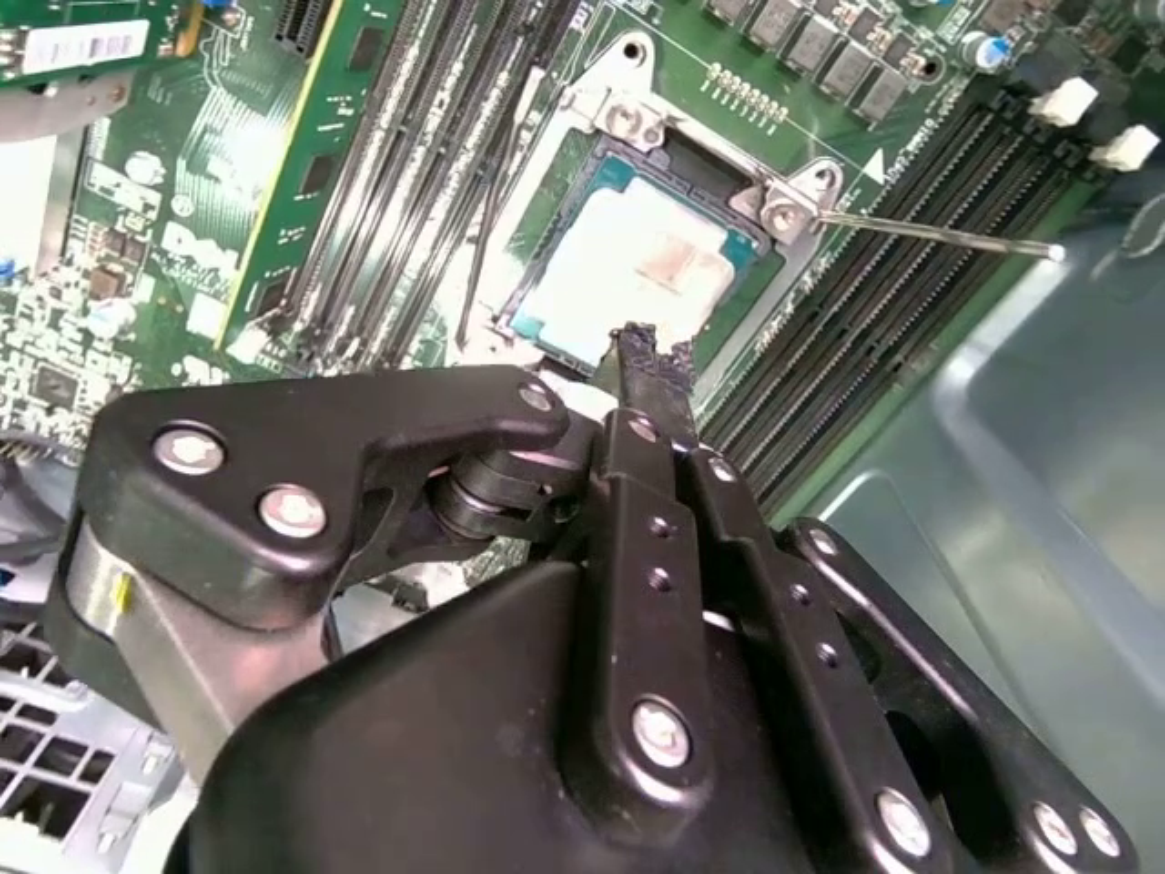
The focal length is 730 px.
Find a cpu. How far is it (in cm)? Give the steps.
Position in the image: (628, 274)
Opposite edges: (581, 363), (681, 204)
Size in the image = √((681 − 581)² + (363 − 204)²) = 188 px
True size ≈ 4.9 cm
Depth = focal length × true size ÷ size in the image = 730 × 4.9 ÷ 188 = 19.0 cm
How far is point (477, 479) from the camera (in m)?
0.107
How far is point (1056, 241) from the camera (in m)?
0.187
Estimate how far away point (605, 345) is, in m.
0.196
